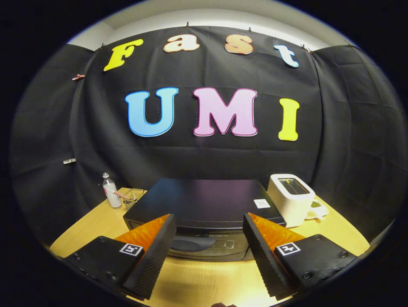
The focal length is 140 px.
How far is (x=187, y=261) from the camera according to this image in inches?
10.07

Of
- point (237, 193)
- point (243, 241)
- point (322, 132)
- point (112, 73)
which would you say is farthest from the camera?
point (322, 132)

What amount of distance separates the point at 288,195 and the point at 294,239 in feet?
1.12

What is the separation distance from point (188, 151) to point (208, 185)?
1.404ft

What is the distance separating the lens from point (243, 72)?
682 millimetres

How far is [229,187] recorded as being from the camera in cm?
36.4

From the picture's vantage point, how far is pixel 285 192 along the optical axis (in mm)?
360

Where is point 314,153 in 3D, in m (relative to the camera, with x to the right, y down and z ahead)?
(0.817, -0.013, 0.793)

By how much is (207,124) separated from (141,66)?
63.3 cm

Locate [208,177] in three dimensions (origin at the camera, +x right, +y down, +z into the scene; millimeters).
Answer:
(28, 158, 803)

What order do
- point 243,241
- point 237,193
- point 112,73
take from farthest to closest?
point 112,73
point 237,193
point 243,241

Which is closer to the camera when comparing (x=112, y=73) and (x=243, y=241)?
(x=243, y=241)

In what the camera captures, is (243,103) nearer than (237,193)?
No

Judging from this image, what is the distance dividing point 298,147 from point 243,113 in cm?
46.3

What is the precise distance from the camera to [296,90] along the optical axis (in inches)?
27.58

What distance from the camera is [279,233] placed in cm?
8.4

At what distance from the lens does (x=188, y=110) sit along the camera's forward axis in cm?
73.6

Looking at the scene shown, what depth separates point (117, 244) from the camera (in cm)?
6.0

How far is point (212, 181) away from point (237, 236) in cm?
21.5

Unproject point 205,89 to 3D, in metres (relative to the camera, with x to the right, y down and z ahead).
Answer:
(0.005, -0.413, 0.708)

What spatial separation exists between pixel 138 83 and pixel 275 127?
89.1cm

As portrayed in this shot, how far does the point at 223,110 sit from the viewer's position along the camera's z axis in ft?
2.41
